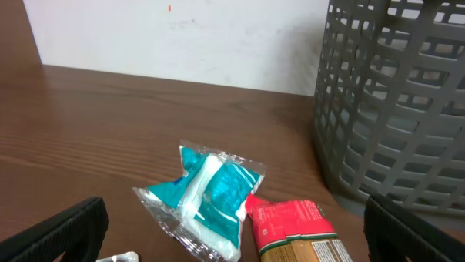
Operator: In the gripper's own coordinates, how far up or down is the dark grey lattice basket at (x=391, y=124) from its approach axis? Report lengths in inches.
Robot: down 1.2 in
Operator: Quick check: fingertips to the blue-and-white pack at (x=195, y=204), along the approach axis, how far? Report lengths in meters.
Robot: 0.102 m
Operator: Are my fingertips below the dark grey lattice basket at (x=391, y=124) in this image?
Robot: yes
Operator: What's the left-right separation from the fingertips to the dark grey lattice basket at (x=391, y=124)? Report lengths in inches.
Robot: right 6.1 in
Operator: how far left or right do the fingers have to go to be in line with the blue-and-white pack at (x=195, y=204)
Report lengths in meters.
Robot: left 0.027 m
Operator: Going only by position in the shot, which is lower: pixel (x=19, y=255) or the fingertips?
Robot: pixel (x=19, y=255)
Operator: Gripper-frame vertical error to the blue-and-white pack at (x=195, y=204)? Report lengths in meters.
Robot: down 0.095 m
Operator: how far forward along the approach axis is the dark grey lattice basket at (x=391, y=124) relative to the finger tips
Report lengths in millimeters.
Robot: 136 mm
